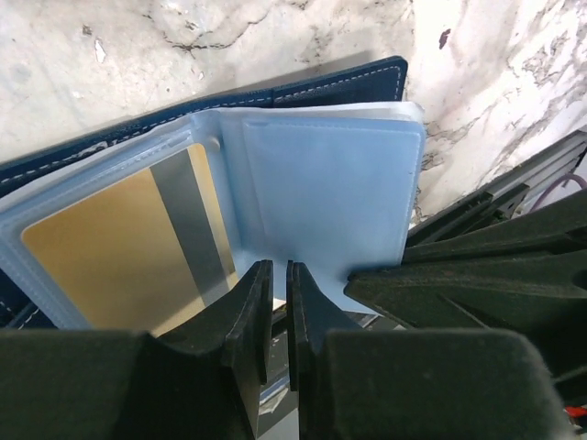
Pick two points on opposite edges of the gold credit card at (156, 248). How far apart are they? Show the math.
Physical span ≈ 5.5 cm
Opposite edges: (66, 293), (221, 217)
Span in the image = √((221 − 66)² + (293 − 217)²) = 173 px
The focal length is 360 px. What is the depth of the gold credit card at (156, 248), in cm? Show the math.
Depth = focal length × physical span / span in the image = 360 × 5.5 / 173 = 11.4 cm
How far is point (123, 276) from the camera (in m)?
0.113
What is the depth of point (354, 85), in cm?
13.9
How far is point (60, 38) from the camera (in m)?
0.084
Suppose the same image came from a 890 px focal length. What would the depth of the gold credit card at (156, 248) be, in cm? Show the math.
Depth = focal length × physical span / span in the image = 890 × 5.5 / 173 = 28.3 cm
